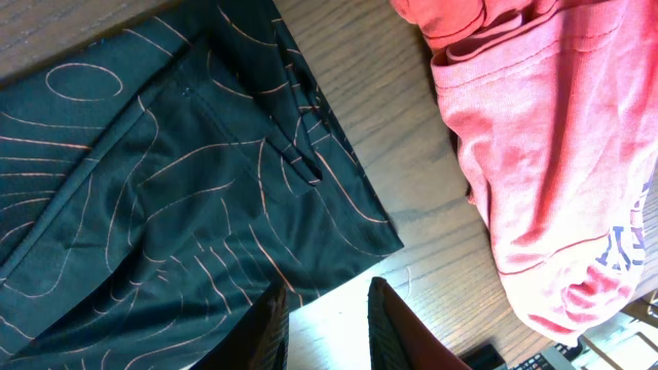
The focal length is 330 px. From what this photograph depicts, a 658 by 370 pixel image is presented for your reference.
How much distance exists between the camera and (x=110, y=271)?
0.539 ft

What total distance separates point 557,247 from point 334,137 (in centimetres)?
18.1

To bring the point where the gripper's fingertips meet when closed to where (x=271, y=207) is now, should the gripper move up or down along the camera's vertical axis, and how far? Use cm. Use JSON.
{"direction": "up", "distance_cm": 2.2}

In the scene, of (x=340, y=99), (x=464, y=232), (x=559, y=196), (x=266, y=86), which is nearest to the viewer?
(x=266, y=86)

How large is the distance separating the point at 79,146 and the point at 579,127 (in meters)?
0.241

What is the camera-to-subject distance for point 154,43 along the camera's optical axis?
0.134 m

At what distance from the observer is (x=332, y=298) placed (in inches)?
8.95

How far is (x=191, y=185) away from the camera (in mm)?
149

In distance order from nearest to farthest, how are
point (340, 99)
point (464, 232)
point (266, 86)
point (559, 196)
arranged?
point (266, 86), point (340, 99), point (559, 196), point (464, 232)

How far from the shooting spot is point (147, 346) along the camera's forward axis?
199 mm

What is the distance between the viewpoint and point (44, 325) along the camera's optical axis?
0.548 feet

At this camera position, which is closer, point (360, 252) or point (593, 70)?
point (593, 70)

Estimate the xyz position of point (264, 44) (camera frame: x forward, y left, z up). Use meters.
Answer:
(0.137, 0.025, 0.057)

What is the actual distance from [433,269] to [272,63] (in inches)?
7.15

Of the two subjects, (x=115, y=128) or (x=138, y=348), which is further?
(x=138, y=348)

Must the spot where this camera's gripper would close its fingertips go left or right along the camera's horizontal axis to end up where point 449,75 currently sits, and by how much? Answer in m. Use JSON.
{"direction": "right", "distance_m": 0.057}

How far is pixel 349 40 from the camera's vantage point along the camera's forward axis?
6.25 inches

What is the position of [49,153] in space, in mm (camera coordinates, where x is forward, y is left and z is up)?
(144, 120, 13)

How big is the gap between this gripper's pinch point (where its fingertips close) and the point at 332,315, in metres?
0.150

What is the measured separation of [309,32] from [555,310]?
0.955 feet

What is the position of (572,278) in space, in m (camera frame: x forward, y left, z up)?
(0.257, -0.192, -0.074)

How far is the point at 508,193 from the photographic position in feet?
0.651

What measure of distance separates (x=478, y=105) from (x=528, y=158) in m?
0.049

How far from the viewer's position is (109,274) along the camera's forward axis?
0.165m

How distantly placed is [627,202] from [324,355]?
0.793 feet

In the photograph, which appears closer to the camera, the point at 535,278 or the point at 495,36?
the point at 495,36

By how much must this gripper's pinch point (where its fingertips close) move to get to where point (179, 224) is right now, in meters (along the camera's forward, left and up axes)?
(0.058, 0.067, 0.016)
